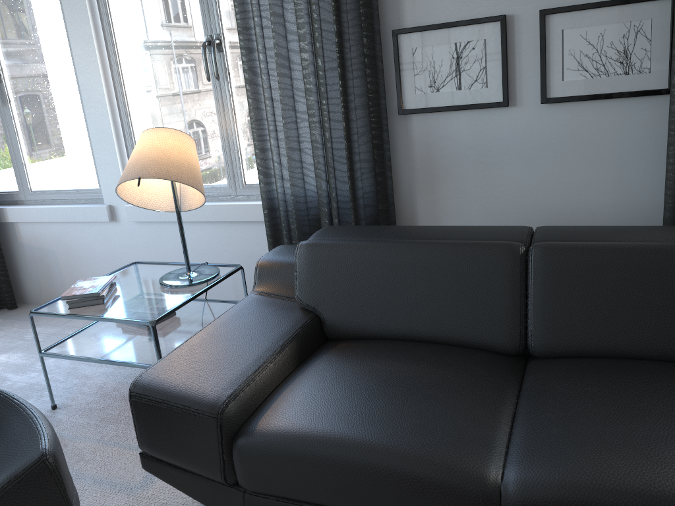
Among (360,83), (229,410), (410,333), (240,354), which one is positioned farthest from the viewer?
(360,83)

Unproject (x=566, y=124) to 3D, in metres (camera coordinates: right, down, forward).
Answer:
(0.84, -0.38, 2.13)

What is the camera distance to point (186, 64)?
8.98 ft

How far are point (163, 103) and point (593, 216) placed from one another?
79.0 inches

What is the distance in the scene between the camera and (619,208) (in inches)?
84.3

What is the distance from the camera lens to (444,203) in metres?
2.39

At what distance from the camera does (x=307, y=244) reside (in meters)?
1.91

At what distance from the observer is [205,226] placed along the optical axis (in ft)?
9.45

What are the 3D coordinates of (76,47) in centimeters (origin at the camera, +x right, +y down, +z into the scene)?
(-129, -90, 288)

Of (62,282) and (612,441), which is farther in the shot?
(62,282)

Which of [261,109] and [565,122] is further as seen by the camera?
[261,109]

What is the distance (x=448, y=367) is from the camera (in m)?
1.57

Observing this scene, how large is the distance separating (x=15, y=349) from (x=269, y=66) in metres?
1.88

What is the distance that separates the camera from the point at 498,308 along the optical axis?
5.44 ft

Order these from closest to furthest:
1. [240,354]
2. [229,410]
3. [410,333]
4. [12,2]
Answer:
1. [229,410]
2. [240,354]
3. [410,333]
4. [12,2]

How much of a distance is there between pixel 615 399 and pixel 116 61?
2.59 metres

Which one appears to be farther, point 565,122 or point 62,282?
point 62,282

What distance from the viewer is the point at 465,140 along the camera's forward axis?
228cm

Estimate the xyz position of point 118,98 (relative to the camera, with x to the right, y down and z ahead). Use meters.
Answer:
(-1.09, -0.65, 2.90)

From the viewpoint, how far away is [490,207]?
91.3 inches

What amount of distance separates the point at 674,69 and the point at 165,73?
2128 millimetres

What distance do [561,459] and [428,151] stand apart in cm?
142

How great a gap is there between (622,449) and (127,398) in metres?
1.81
